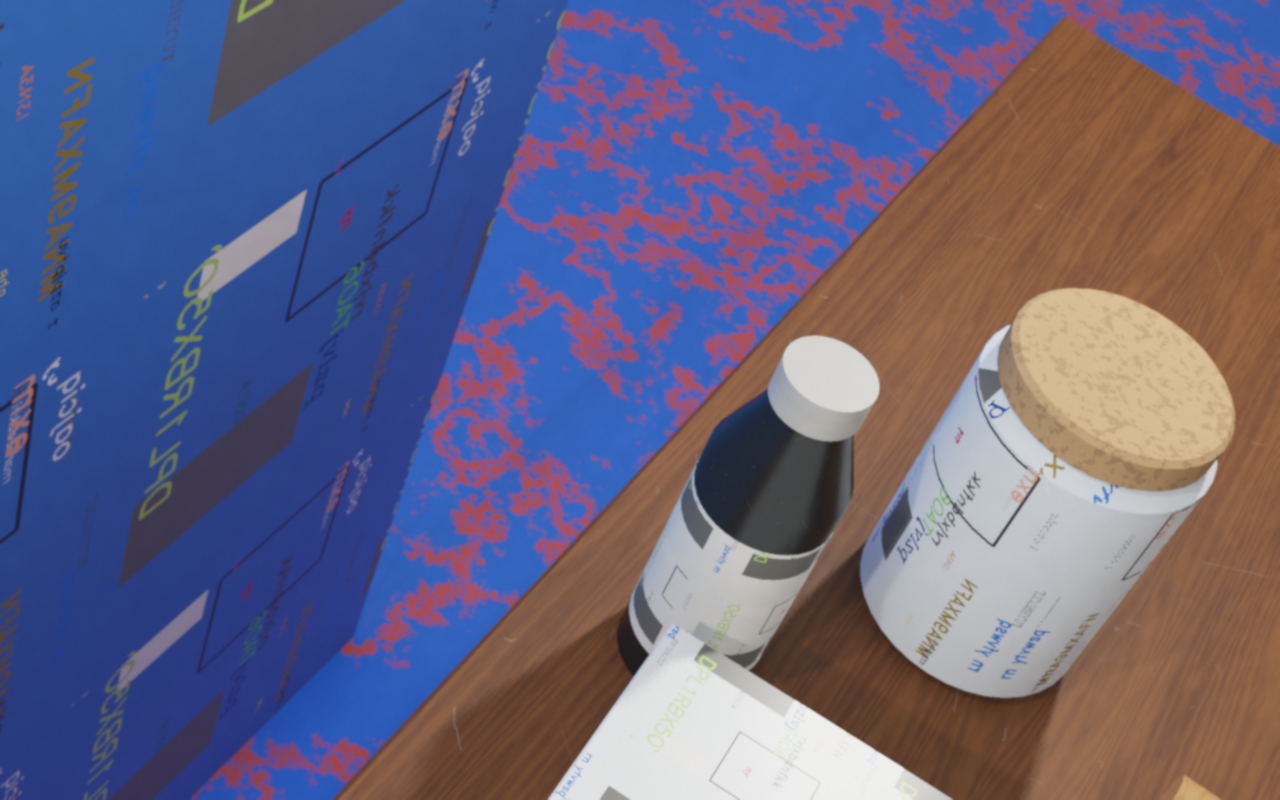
distant one of point x=210, y=608, the bottle @ x=756, y=509 = point x=210, y=608
distant one of point x=1030, y=599, point x=733, y=799 = point x=1030, y=599
the jar @ x=1046, y=491 distance from viewpoint (cm) = 63.1
point x=1126, y=498 camera depth (cm) = 62.9
spatial distance the jar @ x=1046, y=491 to the bottle @ x=756, y=509 (cm) = 10.0
point x=816, y=423 camera distance (cm) = 57.9
real distance point x=730, y=466 to point x=1126, y=498 (cm) = 13.0
